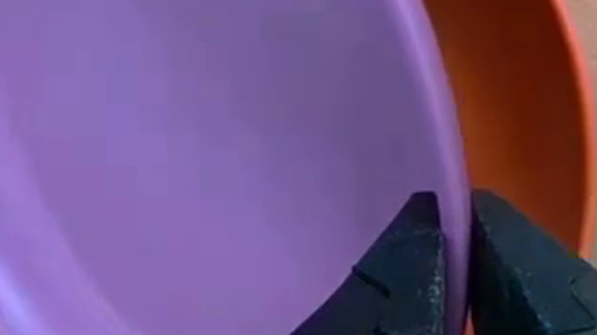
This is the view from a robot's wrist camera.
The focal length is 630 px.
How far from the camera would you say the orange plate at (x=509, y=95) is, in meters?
Somewhere near 0.168 m.

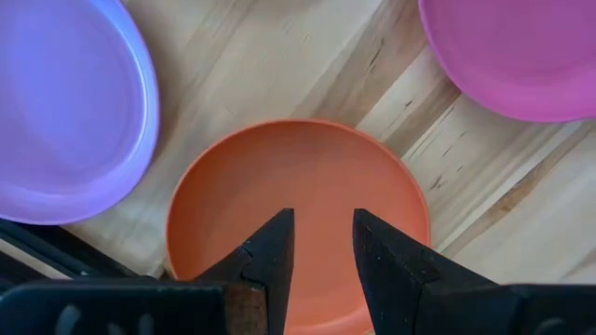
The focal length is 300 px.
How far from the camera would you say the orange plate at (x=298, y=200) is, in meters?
Somewhere near 0.245 m.

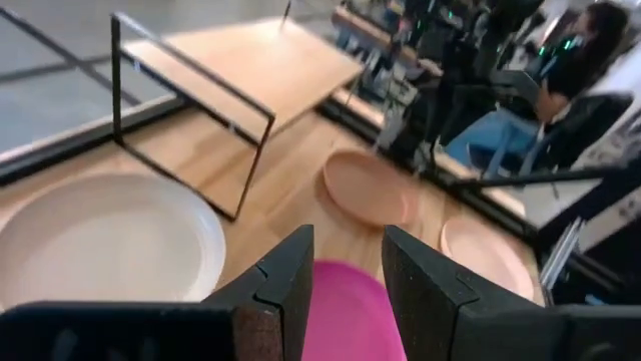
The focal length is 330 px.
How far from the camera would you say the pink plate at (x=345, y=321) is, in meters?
Somewhere near 0.397 m.

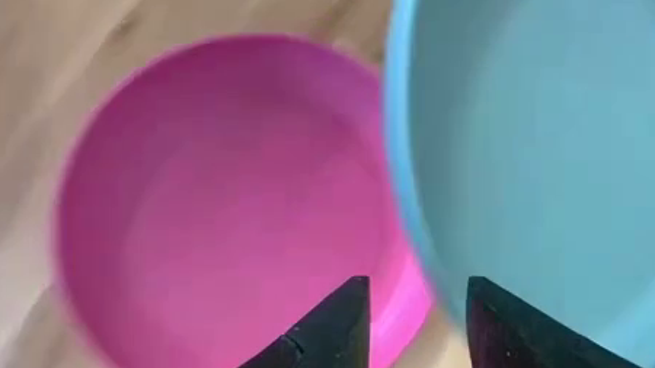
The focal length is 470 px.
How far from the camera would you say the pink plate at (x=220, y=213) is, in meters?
Somewhere near 0.255 m.

